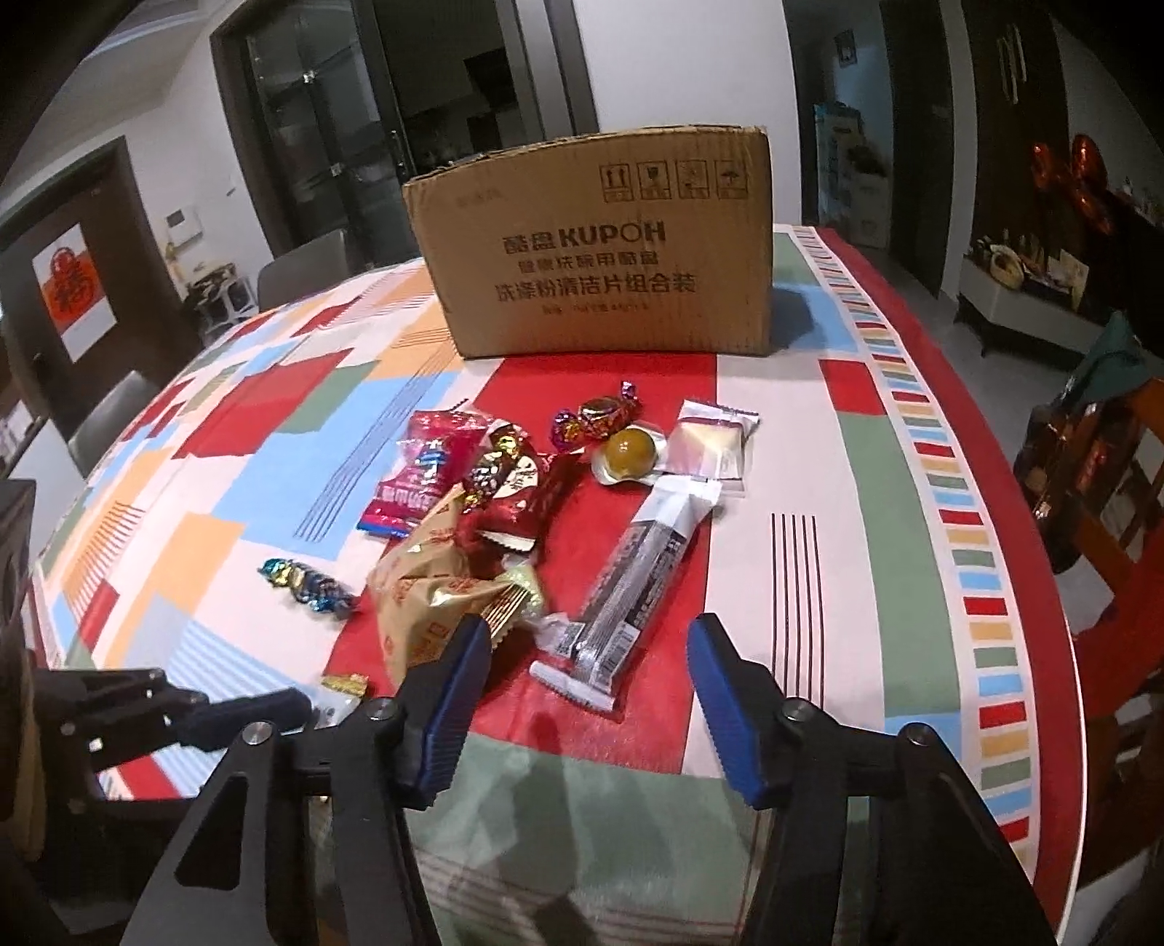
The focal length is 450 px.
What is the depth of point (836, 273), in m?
0.38
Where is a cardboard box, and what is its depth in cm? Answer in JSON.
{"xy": [624, 241], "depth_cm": 23.6}
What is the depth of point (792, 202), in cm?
104.6
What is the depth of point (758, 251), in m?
0.22
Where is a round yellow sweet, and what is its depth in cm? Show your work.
Pixel: (628, 455)
Edge pixels: (606, 461), (655, 445)
Apparent size = sqrt((655 - 606)^2 + (461 - 445)^2) = 52 px
Real size ≈ 2.5 cm
Depth = focal length * real size / apparent size = 450 * 2.5 / 52 = 21.6 cm
